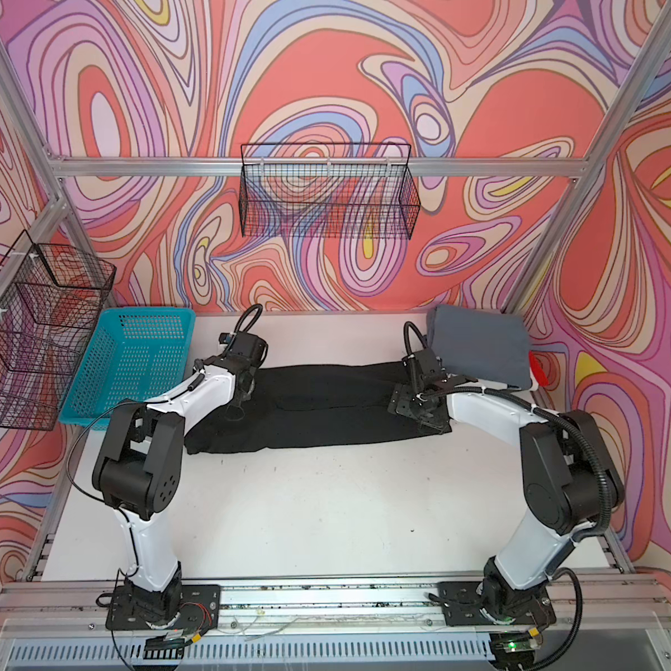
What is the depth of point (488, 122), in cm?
87.7
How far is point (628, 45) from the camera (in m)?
0.782
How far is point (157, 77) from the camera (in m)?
0.821
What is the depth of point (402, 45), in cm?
79.4
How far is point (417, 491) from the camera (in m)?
0.897
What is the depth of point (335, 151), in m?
0.941
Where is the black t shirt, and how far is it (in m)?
(296, 403), 1.022 m
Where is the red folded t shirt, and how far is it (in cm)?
(541, 376), 105.5 cm
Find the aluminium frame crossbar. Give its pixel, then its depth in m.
(58, 166), 0.911 m
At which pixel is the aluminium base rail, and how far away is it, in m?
(18, 608), 0.758 m
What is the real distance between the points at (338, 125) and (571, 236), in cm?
64.1
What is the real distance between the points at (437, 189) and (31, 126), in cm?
90.9
